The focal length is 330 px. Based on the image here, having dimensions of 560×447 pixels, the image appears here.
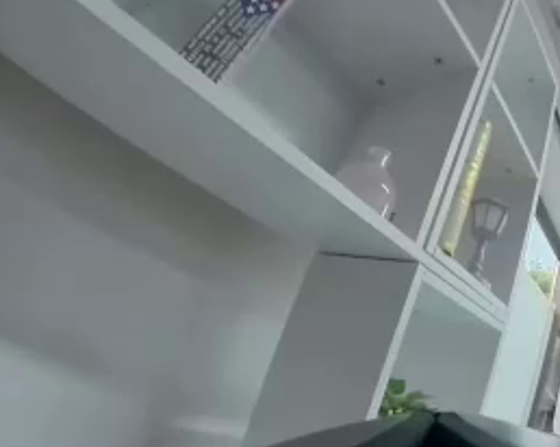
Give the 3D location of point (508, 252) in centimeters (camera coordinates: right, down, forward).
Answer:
(40.9, 4.9, 49.3)

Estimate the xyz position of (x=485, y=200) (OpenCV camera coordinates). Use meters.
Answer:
(0.346, -0.047, 0.490)

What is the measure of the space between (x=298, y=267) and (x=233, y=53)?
1.435 feet

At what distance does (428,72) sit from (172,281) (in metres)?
0.519

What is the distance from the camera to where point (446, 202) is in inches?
14.37

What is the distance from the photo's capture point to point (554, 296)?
2358mm

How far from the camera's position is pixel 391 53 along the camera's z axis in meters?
0.490

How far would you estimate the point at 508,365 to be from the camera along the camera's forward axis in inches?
73.56

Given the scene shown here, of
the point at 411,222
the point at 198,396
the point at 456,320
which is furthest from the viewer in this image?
the point at 198,396

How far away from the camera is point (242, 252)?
0.581 m

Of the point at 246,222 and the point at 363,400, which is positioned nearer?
the point at 363,400

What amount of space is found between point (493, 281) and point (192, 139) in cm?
51.3

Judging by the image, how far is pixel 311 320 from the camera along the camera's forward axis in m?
0.447

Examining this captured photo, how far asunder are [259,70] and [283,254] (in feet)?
1.025

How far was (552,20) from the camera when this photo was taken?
1.100 metres

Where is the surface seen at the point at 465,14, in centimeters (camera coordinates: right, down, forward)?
(33.0, -44.3, 53.7)

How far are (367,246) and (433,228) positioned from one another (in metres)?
0.081

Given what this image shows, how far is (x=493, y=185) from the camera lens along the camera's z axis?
586mm

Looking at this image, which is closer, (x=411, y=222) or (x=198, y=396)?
(x=411, y=222)

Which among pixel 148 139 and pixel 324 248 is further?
pixel 324 248

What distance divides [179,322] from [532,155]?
2.492 feet

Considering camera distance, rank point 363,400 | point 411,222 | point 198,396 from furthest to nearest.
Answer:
1. point 198,396
2. point 411,222
3. point 363,400

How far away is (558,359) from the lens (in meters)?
2.482
